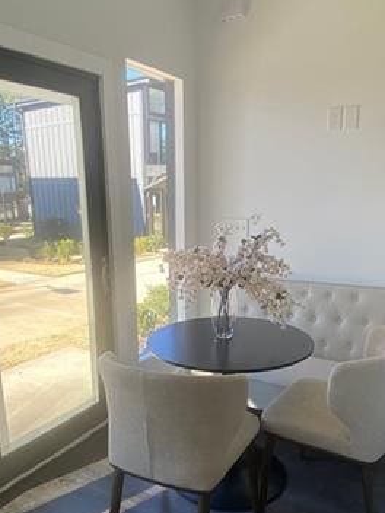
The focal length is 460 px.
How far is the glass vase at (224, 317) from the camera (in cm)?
238.9
